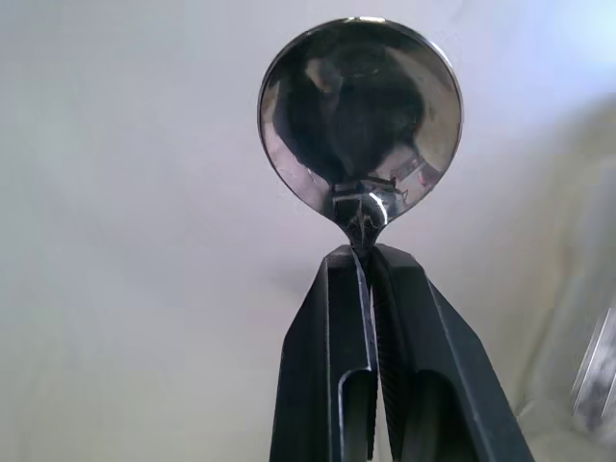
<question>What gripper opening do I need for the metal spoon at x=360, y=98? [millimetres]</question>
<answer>Something like 47 millimetres.</answer>
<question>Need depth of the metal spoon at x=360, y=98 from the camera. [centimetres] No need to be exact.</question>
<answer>Its depth is about 9 centimetres.</answer>
